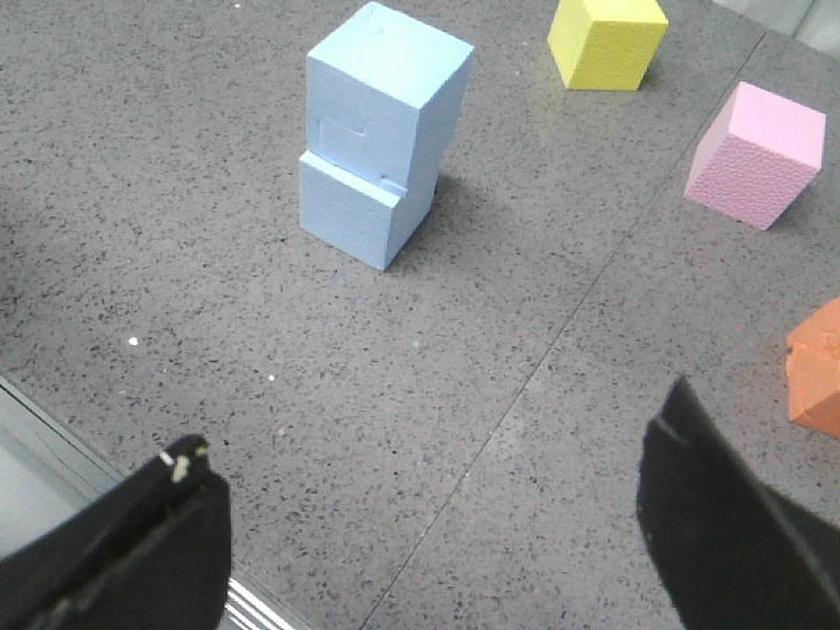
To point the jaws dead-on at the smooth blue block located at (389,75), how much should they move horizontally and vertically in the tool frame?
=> left: 0.7 inches, up: 2.5 inches
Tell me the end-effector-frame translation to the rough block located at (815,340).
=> right: 8.7 inches, down: 3.1 inches, forward: 9.4 inches
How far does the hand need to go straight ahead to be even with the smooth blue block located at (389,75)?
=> 8.7 inches
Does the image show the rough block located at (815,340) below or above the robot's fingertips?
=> above
